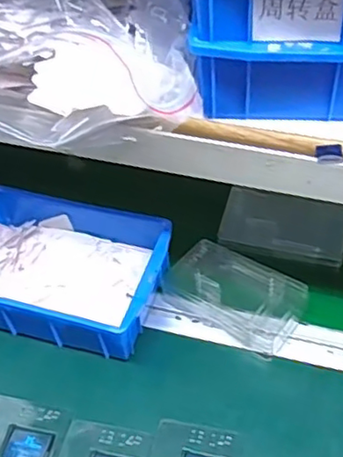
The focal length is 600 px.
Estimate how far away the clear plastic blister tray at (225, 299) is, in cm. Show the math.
Endpoints: (168, 269), (295, 328)
Physical span: about 13.9 cm
Span in the image = sqrt((295 - 168)^2 + (328 - 269)^2) = 140 px
Depth = focal length * physical span / span in the image = 600 * 13.9 / 140 = 59.6 cm
